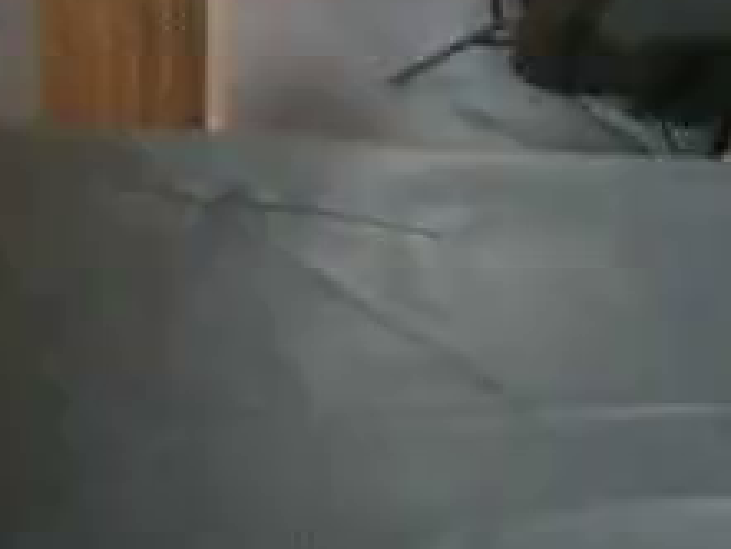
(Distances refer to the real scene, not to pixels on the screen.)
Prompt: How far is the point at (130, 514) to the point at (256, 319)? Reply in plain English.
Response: Straight-line distance, the point at (130, 514) to the point at (256, 319): 8.4 cm.

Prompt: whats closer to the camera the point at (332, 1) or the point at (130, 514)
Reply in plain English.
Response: Of the point at (130, 514) and the point at (332, 1), the one nearer the lens is the point at (130, 514).

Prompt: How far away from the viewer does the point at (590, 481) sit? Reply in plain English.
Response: From the lens, the point at (590, 481) is about 28.0 cm away.

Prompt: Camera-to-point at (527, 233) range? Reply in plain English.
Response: The distance from the camera to the point at (527, 233) is 37.4 cm.

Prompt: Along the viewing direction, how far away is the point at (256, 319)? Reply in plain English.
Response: From the viewpoint of this photo, the point at (256, 319) is 32.2 cm away.

